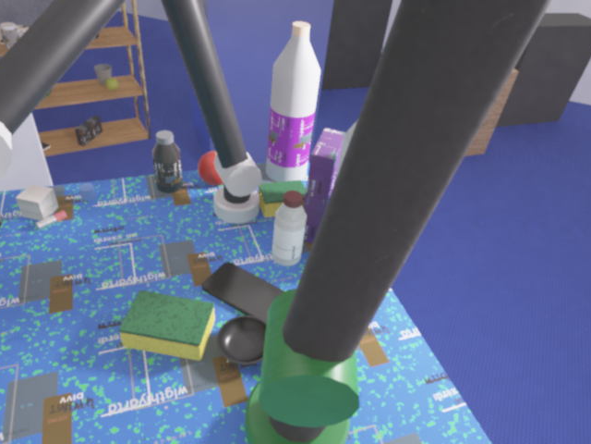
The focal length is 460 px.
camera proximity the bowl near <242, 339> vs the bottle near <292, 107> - The bowl.
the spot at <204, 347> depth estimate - 64 centimeters.
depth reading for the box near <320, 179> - 75 centimeters.
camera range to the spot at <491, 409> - 162 centimeters.
